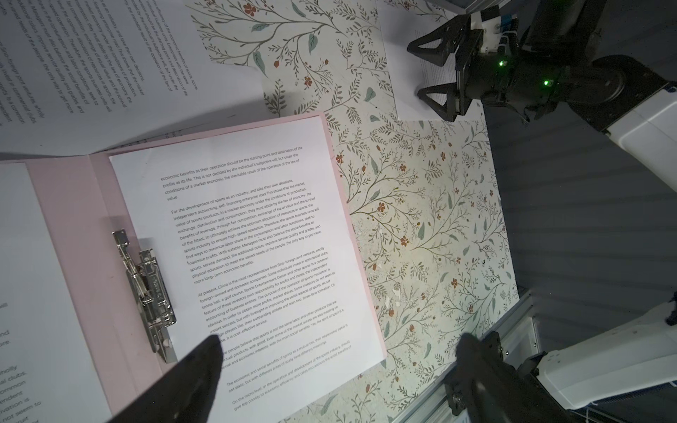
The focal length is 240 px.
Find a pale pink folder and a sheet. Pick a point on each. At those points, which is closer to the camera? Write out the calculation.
Pale pink folder: at (78, 192), depth: about 21.5 cm
Sheet: at (233, 201), depth: about 26.0 cm
Depths: 21.5 < 26.0
Answer: pale pink folder
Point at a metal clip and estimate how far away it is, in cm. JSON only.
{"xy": [153, 304], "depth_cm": 23.6}
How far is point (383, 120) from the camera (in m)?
0.425
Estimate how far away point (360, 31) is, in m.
0.413
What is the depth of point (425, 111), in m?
0.489
